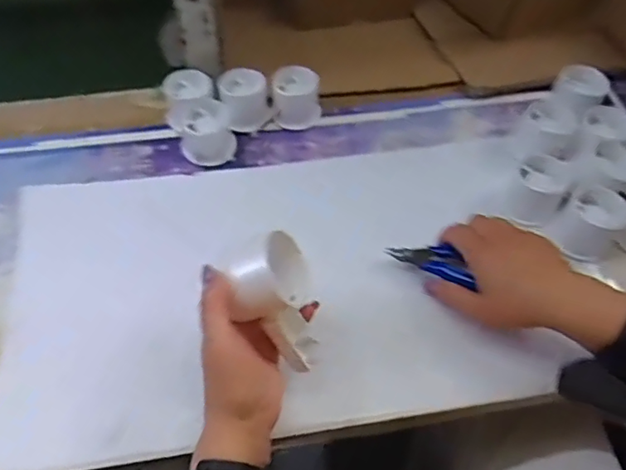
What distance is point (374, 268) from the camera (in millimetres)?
536

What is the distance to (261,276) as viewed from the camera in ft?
1.192

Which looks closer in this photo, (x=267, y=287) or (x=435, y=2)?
(x=267, y=287)

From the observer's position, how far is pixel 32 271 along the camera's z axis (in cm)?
51.0

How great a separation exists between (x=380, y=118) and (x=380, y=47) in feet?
0.559

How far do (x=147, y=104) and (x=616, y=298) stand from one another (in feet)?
1.767

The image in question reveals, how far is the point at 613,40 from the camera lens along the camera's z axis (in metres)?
0.699

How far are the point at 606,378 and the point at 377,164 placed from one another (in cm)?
31.2

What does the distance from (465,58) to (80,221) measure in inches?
20.83

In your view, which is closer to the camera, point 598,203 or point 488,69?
point 598,203

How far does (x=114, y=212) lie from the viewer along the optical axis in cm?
55.7

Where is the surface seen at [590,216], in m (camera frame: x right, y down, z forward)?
(0.265, -0.017, 0.525)

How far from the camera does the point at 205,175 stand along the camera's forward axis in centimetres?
58.9

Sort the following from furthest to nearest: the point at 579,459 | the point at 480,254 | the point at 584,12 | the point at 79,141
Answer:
the point at 584,12 > the point at 79,141 > the point at 579,459 > the point at 480,254

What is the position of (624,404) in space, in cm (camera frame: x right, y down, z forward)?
(23.0, 12.5, 40.6)

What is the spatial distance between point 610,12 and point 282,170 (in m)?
0.446

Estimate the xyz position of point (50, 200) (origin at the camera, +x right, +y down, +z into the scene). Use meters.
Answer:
(-0.265, -0.035, 0.536)

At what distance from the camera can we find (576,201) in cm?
53.5

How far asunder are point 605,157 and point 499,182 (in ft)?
0.335

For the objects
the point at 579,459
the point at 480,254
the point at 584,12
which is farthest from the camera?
the point at 584,12

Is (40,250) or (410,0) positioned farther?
(410,0)

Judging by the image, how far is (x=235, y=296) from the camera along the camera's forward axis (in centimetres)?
37.0

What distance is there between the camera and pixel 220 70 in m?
0.626
